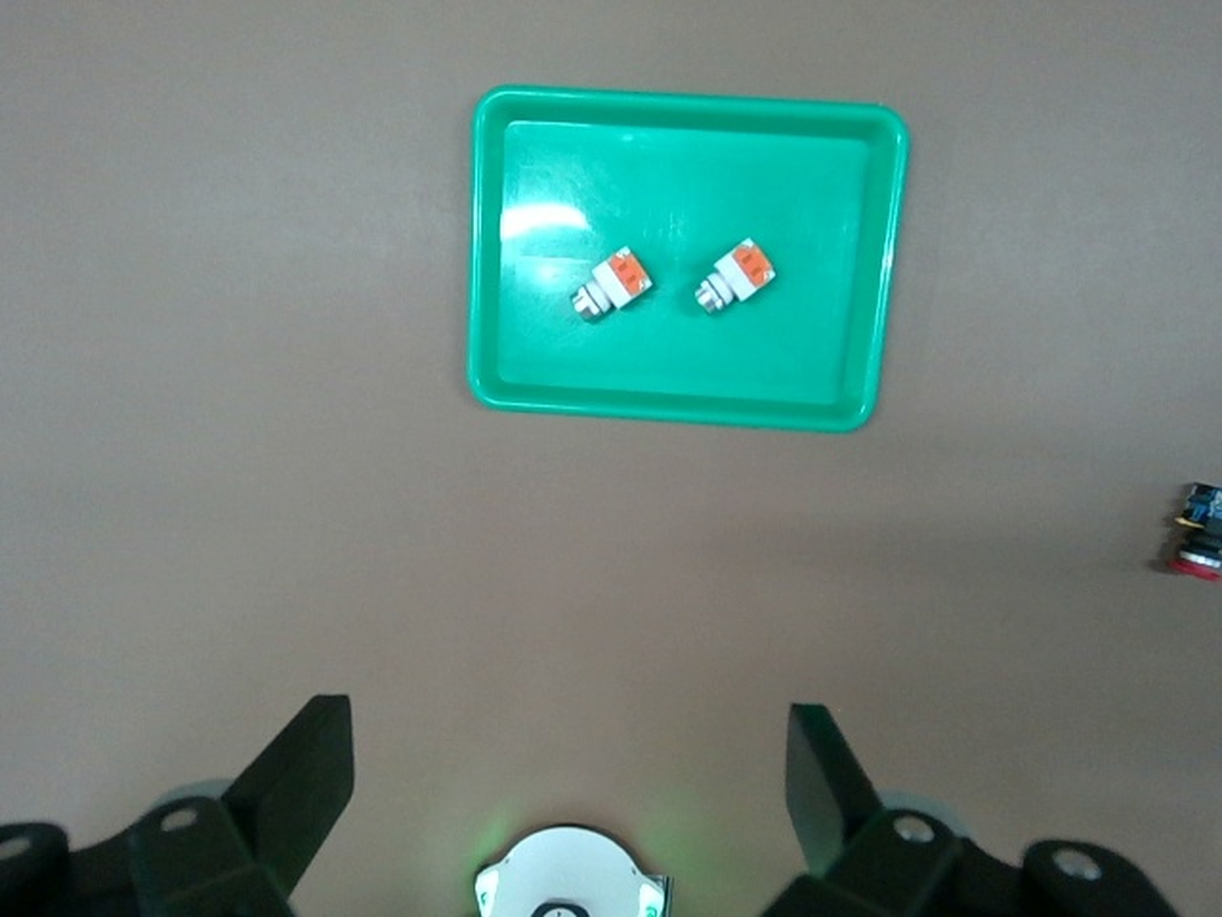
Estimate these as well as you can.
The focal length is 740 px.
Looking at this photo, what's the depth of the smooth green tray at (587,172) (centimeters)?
Close to 60.1 centimeters.
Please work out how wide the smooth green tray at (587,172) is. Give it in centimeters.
Best guess: 33.6 centimeters.
